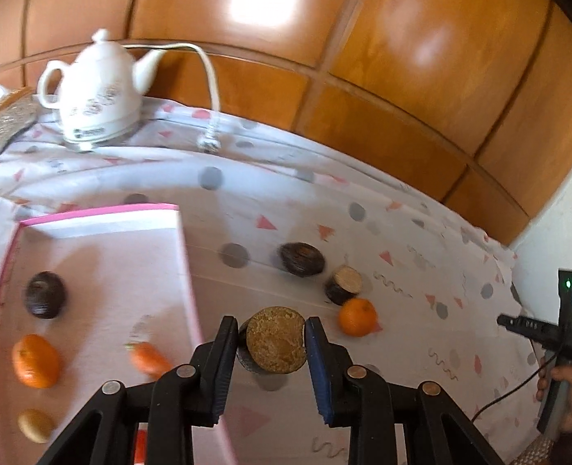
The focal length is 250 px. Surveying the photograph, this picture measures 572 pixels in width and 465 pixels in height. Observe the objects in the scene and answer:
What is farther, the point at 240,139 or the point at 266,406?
the point at 240,139

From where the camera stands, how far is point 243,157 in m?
0.389

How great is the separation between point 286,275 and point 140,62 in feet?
1.285

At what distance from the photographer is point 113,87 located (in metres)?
0.261

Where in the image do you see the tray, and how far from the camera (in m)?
(108,222), 0.205 m

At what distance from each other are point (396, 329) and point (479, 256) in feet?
1.201

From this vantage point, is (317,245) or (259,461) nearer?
(259,461)

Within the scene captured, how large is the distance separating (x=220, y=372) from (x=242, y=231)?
0.701 feet

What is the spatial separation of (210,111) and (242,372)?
0.421m

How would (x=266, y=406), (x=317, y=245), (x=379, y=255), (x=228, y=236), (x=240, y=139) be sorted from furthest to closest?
1. (x=240, y=139)
2. (x=379, y=255)
3. (x=317, y=245)
4. (x=228, y=236)
5. (x=266, y=406)

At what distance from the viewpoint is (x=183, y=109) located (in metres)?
0.399

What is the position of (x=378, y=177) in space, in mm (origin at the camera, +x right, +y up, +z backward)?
(188, 115, -485)

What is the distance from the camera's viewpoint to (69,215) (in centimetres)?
18.1

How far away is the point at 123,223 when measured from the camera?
0.213 meters

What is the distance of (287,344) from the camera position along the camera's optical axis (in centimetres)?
10.3

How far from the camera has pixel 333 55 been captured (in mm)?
353

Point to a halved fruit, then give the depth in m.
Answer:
(276,347), 0.101 m

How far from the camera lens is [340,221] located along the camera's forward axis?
363 millimetres

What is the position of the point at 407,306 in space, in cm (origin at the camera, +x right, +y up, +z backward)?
(16.3, -9.3, -29.6)
